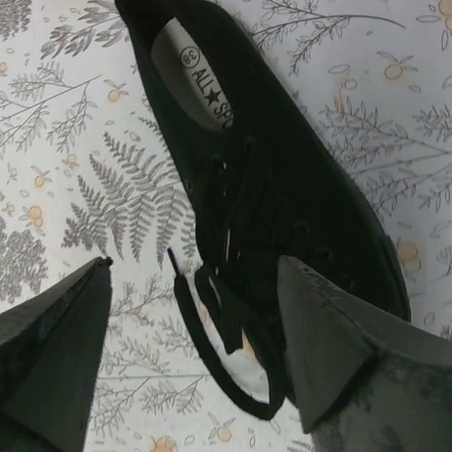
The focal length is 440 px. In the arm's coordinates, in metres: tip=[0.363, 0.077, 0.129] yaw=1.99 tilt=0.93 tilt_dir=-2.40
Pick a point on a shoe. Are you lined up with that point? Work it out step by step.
Shoe: at (280, 204)
Where the gripper would land, going straight down: (252, 248)
Offset right in the image ≈ 0.013 m
Offset up in the image ≈ 0.022 m
Image right, in the arm's axes = (cos(yaw), sin(yaw)) = (cos(1.99), sin(1.99)) = (-0.407, 0.913)
Image up, in the arm's axes = (-sin(yaw), cos(yaw)) = (-0.913, -0.407)
Move = offset right · image right + offset up · image up = 0.013 · (-0.407, 0.913) + 0.022 · (-0.913, -0.407) = (-0.025, 0.003) m
Target = tip + move = (0.363, 0.077) + (-0.025, 0.003) = (0.338, 0.080) m
Length of the move = √((-0.025)² + 0.003²) = 0.025 m
Lined up (within 0.02 m)? 0.025 ≥ 0.02, so no
